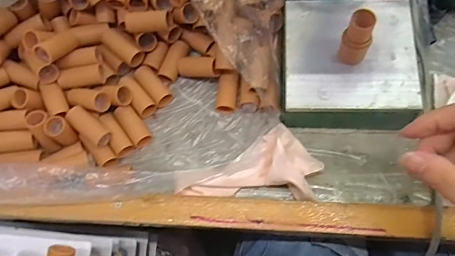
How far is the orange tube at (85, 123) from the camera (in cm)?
40.5
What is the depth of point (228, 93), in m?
0.418
